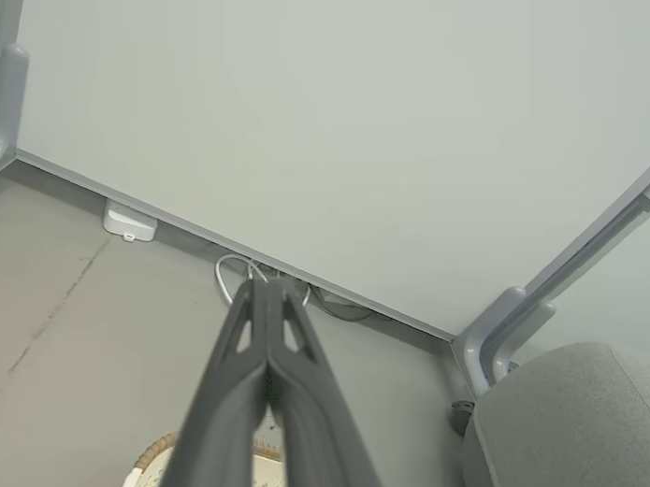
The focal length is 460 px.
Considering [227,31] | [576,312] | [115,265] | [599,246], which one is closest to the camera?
[227,31]

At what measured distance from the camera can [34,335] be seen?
56.7cm

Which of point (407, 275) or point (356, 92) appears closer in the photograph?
point (356, 92)

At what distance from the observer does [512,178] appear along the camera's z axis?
78.8 centimetres

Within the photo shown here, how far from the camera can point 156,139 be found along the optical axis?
724 millimetres

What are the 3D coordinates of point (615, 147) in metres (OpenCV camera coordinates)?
(0.459, -0.152, 0.767)

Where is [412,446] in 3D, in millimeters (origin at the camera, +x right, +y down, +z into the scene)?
(149, 347, 783)

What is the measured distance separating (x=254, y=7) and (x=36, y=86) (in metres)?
0.360

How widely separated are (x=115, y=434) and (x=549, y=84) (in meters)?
0.771

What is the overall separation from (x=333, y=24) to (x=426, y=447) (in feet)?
2.296

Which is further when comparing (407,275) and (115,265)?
(407,275)

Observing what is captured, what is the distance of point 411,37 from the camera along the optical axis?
66.2 centimetres

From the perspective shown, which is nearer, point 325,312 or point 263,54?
point 263,54

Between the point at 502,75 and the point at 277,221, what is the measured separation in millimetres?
417

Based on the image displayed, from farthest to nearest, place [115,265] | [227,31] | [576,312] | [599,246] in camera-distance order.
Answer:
[576,312]
[599,246]
[115,265]
[227,31]

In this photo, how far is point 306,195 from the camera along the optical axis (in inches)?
31.18

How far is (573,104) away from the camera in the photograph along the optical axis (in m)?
0.724

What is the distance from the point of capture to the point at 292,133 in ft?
2.395

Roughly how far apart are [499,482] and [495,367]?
36.8 centimetres

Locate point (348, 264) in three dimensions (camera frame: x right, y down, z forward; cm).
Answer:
(4.3, 4.1, 87.5)

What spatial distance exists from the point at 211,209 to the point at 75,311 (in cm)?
28.5

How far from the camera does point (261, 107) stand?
0.704 m

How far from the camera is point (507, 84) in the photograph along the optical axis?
705 millimetres
